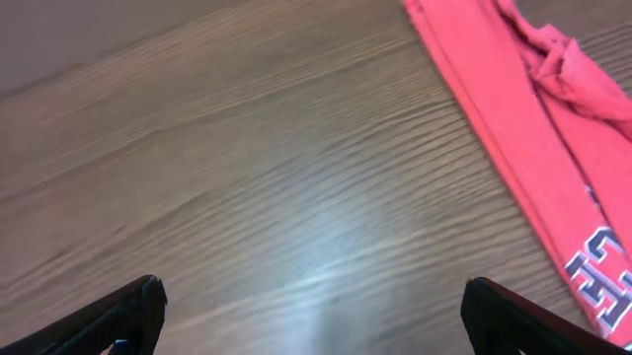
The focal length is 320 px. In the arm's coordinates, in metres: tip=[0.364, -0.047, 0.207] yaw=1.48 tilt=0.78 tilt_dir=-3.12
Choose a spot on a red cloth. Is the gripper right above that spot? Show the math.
Red cloth: at (547, 108)
Spot straight below the gripper: (339, 292)
Error right in the picture: about 0.212 m
Error up in the picture: about 0.173 m
Picture right, in the arm's axes = (cos(yaw), sin(yaw)) = (cos(1.48), sin(1.48)) = (0.091, 0.996)
Picture up, in the arm's axes = (-sin(yaw), cos(yaw)) = (-0.996, 0.091)
Move = error right * picture right + error up * picture up = 0.212 * (0.091, 0.996) + 0.173 * (-0.996, 0.091) = (-0.153, 0.227) m
Goal = tip + move = (0.364, -0.047) + (-0.153, 0.227) = (0.211, 0.180) m
Length of the move = sqrt((-0.153)^2 + 0.227^2) = 0.274 m
Lined up (within 0.02 m)? 0.274 >= 0.02, so no
